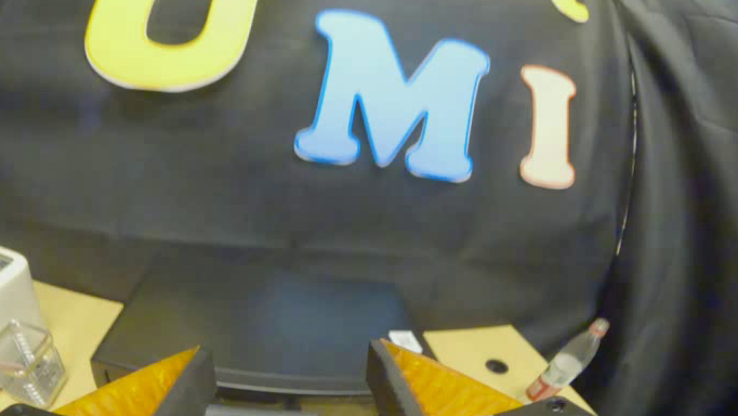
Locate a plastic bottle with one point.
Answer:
[564, 362]

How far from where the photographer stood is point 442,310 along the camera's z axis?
2.501ft

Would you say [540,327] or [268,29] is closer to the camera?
[268,29]

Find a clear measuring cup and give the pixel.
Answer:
[29,363]

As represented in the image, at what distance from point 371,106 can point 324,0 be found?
0.219 metres

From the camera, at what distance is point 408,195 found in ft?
2.055

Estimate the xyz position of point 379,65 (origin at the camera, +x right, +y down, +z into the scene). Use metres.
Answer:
(0.027, -0.262, 0.526)

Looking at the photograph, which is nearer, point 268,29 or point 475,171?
point 268,29

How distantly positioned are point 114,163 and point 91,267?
0.864ft

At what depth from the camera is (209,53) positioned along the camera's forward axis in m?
0.449

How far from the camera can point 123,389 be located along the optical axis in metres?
0.083

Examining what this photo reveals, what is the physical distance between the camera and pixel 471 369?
555 millimetres

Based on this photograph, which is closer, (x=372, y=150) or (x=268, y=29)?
(x=268, y=29)

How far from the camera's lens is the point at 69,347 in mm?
333

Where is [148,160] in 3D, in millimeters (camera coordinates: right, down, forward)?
(-364, -89, 489)

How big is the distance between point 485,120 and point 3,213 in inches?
39.35

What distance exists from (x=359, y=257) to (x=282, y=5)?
0.524m

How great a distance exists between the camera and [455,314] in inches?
30.69

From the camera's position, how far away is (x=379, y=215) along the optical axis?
630 mm

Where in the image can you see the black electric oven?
(261,328)
